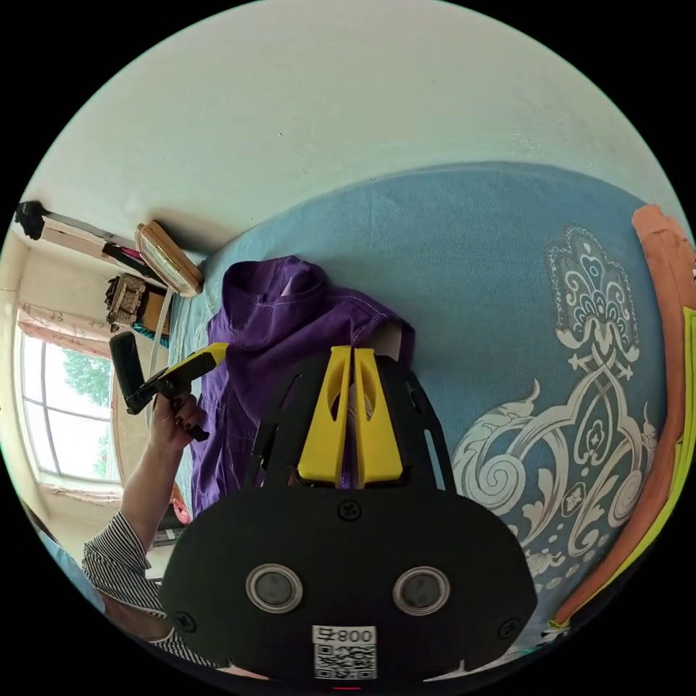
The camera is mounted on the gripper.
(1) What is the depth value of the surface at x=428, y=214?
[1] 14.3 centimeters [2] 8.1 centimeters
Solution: 1
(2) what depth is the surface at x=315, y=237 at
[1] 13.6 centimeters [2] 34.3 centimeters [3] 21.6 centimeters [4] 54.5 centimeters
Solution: 3
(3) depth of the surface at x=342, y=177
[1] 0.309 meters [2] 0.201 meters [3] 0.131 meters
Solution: 2
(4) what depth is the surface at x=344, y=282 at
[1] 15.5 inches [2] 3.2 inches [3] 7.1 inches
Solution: 3
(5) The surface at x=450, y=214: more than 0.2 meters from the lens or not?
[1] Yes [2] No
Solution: 2
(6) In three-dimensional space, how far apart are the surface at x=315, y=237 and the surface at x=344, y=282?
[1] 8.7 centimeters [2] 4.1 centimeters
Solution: 1
